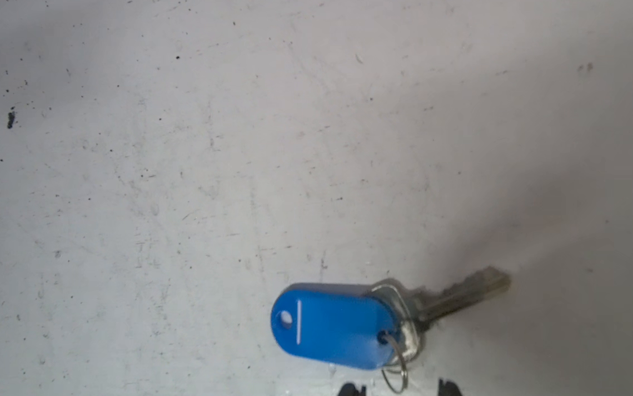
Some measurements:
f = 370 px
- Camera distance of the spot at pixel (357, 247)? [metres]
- 0.130 m
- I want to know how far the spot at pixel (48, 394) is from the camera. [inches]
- 8.3 in
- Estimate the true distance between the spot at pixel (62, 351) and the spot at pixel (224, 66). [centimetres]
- 14.7 cm
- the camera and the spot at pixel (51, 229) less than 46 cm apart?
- yes
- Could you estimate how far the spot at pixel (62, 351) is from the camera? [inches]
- 8.1 in
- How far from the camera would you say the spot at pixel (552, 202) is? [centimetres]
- 9.9 cm
